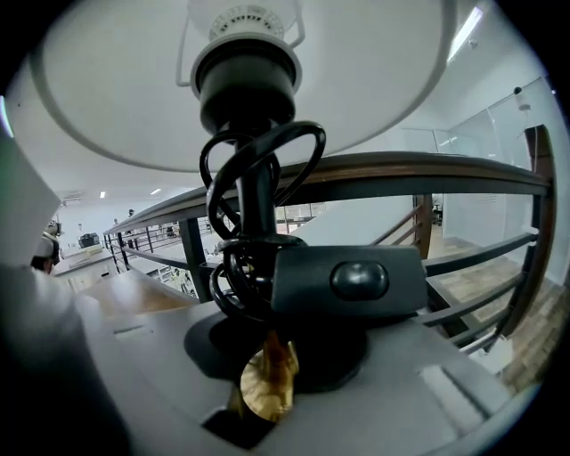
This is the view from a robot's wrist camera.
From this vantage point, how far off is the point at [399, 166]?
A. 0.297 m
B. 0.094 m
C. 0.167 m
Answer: C
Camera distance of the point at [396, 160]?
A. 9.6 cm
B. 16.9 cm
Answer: B
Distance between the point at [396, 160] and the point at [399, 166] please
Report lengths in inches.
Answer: 0.4 in
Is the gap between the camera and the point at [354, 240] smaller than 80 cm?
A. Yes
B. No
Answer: B
